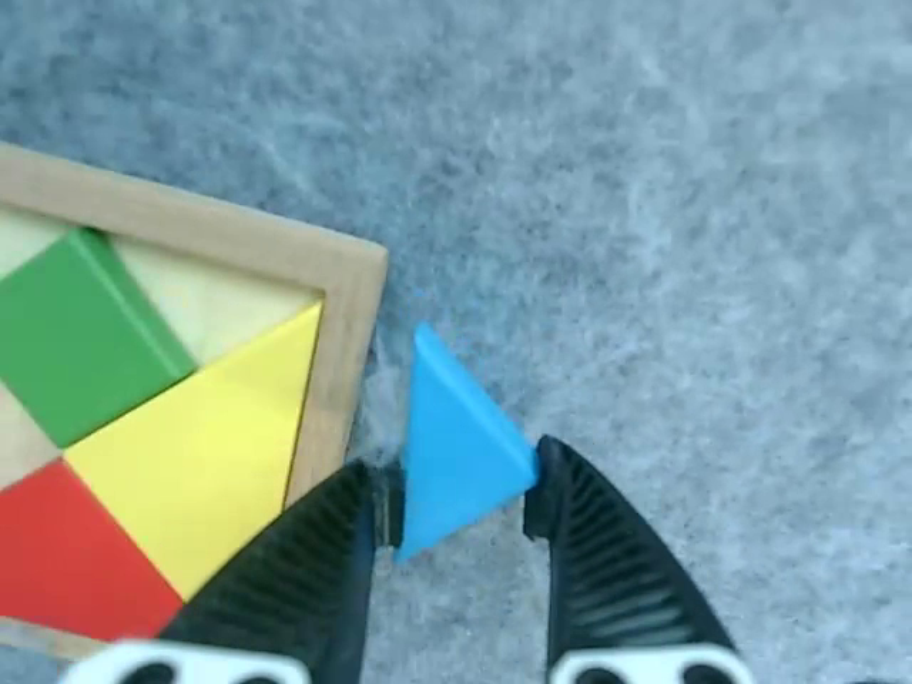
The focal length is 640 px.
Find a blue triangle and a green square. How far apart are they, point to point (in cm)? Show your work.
Blue triangle: at (470, 462), depth ~ 11.9 cm
Green square: at (87, 348), depth ~ 13.2 cm
Offset across the image ~ 8.1 cm
Depth offset = 13.2 - 11.9 = 1.3 cm
Straight-line distance = sqrt(offset across the image**2 + depth offset**2) = sqrt(8.1**2 + 1.3**2) = 8.2 cm
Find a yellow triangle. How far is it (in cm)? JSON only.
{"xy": [188, 470], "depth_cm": 14.0}
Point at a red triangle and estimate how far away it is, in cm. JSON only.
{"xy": [74, 576], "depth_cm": 14.9}
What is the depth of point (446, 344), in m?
0.139
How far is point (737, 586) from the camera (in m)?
0.156
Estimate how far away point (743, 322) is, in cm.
13.6
